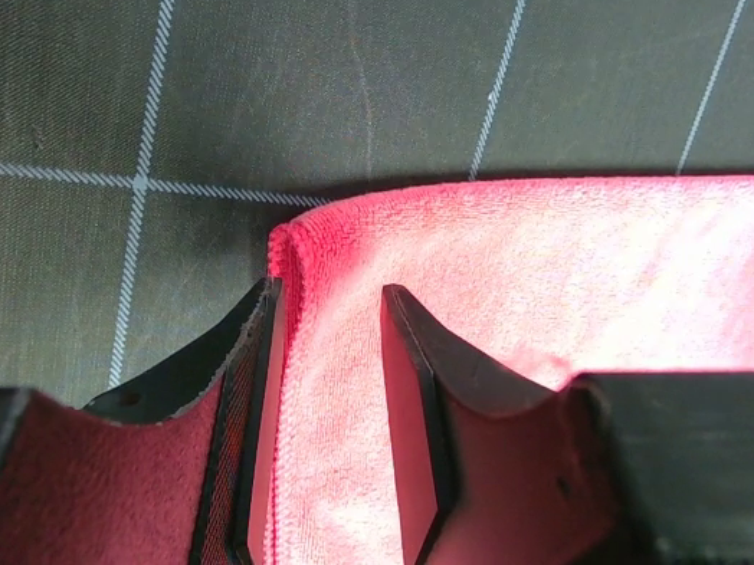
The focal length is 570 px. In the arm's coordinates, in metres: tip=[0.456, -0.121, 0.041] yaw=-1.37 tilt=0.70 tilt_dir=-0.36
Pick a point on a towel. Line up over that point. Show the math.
Towel: pixel (674, 273)
Where the gripper would land: (309, 271)
Error right in the image ≈ 0.171 m
Error up in the image ≈ -0.032 m
Image right, in the arm's axes = (cos(yaw), sin(yaw)) = (cos(-1.37), sin(-1.37)) = (0.199, -0.980)
Image up, in the arm's axes = (-sin(yaw), cos(yaw)) = (0.980, 0.199)
Move = error right × image right + error up × image up = 0.171 × (0.199, -0.980) + (-0.032) × (0.980, 0.199) = (0.003, -0.174) m
New position = tip + move = (0.456, -0.121) + (0.003, -0.174) = (0.459, -0.295) m
Distance to move = √(0.003² + (-0.174)²) = 0.174 m
Lined up before the move (within 0.02 m)? 0.174 ≥ 0.02, so no
